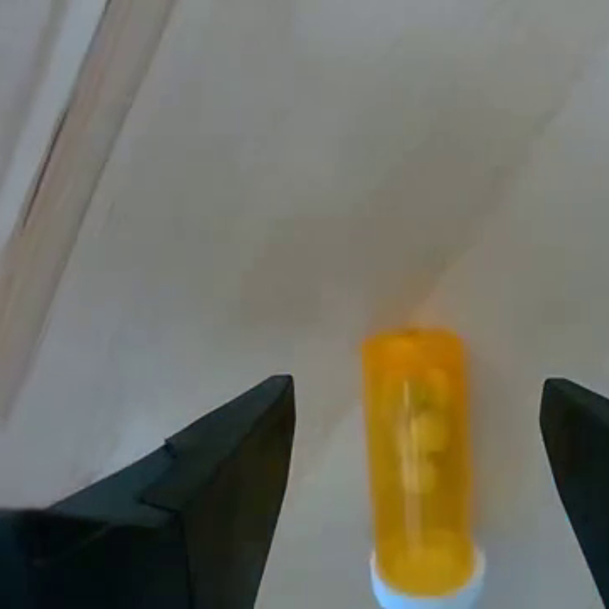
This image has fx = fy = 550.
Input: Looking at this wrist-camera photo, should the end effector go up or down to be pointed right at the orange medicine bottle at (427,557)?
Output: Down.
